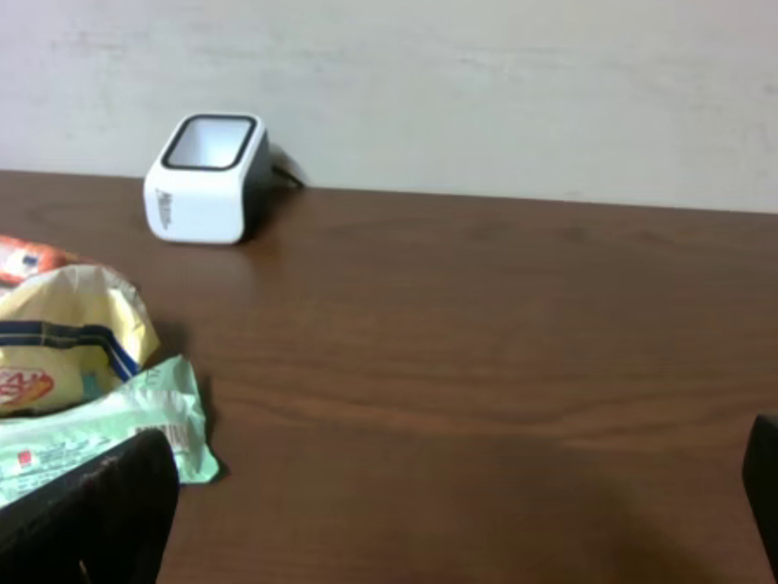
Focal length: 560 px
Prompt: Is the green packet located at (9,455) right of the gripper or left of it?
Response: left

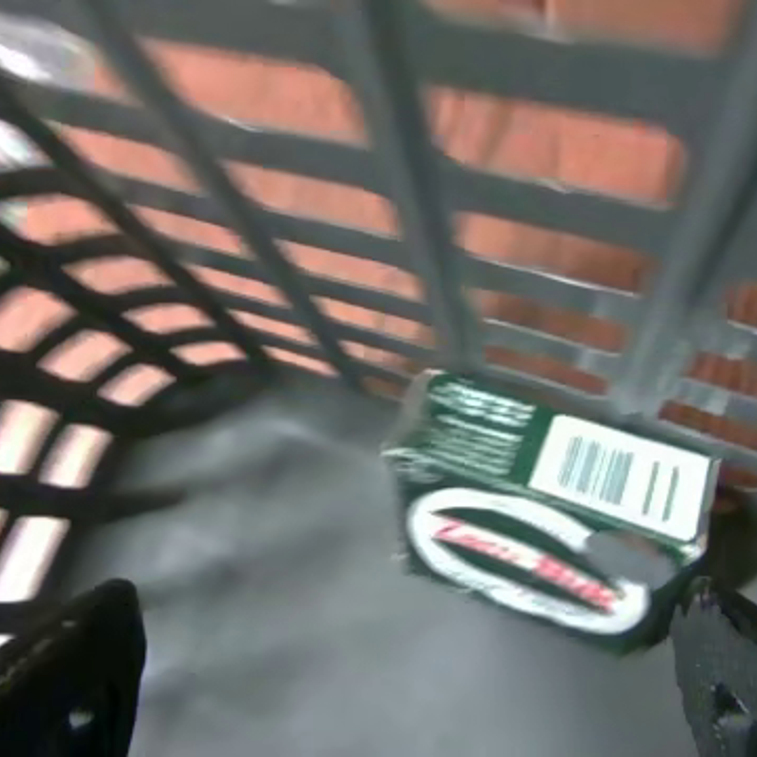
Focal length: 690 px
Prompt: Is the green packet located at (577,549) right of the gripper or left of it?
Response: right

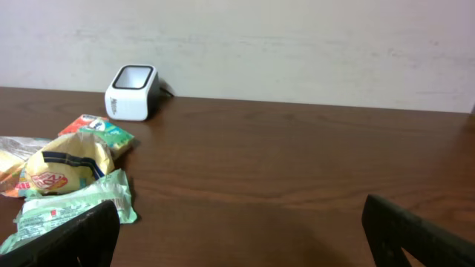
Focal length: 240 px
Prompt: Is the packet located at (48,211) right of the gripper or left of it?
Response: left

